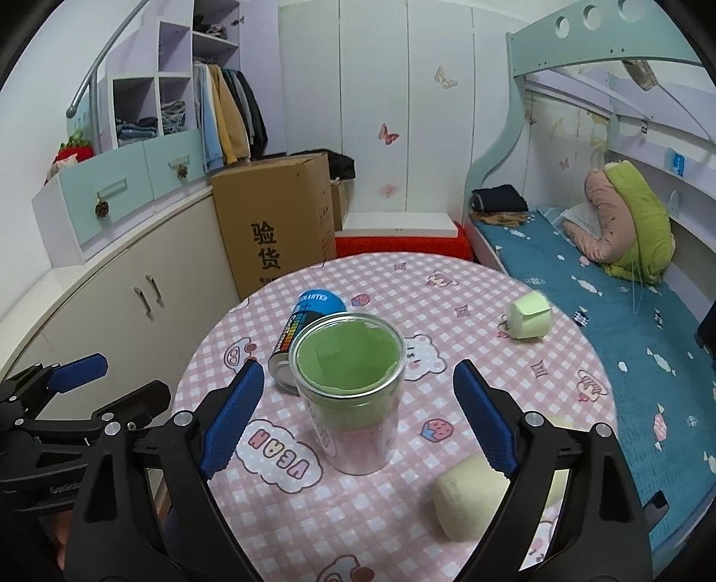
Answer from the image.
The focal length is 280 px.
Prompt: How far away does the cream roll at pixel (474, 497) sit from the point where this was shot?
(A) 0.125 metres
(B) 0.546 metres
(C) 0.261 metres
(D) 1.141 metres
Response: A

Prompt: What's the straight distance from the pale green paper cup at pixel (528, 313) over to point (464, 422)?
(A) 0.155 metres
(B) 0.085 metres
Response: A

Prompt: what depth is the pink checked tablecloth at pixel (447, 323) at
(A) 0.367 metres
(B) 0.562 metres
Response: A

Prompt: How far is point (228, 82) located from the pink checked tablecloth at pixel (447, 323)?
(A) 1.504 metres
(B) 0.867 metres
Response: A

Prompt: Measured from the camera, is the pale green paper cup at pixel (528, 313) farther than point (335, 78)?
(A) No
(B) Yes
Response: A

